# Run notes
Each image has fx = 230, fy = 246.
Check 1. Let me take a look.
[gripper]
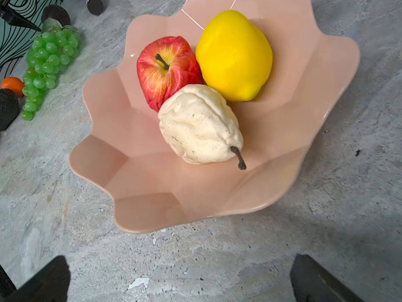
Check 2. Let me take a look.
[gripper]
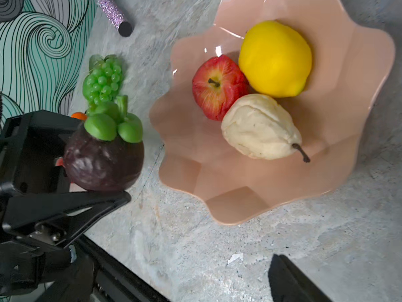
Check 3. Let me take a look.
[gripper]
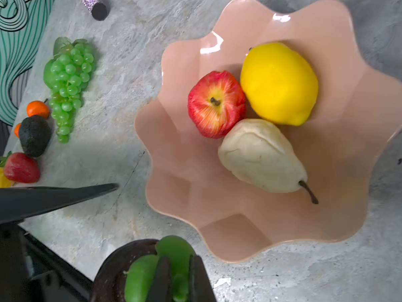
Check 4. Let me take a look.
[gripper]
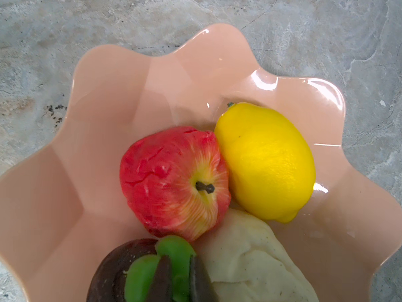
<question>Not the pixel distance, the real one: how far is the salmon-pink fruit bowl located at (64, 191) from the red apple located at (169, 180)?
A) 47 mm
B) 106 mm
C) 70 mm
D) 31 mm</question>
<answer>C</answer>
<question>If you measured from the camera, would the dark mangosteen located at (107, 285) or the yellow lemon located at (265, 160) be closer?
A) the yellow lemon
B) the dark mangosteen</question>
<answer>B</answer>
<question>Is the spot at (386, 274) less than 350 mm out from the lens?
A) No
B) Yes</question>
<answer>B</answer>
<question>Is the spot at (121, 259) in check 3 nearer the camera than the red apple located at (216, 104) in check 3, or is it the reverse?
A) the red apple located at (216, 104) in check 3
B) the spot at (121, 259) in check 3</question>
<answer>B</answer>
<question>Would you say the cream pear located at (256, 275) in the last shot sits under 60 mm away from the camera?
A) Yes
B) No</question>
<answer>B</answer>
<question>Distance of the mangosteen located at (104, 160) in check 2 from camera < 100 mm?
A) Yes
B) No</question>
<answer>B</answer>
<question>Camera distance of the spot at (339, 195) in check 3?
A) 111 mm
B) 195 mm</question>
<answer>B</answer>
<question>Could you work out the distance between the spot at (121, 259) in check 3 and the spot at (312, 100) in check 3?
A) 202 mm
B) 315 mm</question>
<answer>A</answer>
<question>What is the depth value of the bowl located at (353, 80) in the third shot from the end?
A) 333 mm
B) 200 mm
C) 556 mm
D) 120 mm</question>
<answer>B</answer>
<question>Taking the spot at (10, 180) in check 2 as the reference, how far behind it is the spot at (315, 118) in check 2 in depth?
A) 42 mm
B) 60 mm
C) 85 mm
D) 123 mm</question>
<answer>C</answer>
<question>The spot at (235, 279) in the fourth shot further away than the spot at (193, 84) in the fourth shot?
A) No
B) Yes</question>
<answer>A</answer>
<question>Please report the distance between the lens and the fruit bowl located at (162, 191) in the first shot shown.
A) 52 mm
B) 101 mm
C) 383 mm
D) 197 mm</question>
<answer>D</answer>
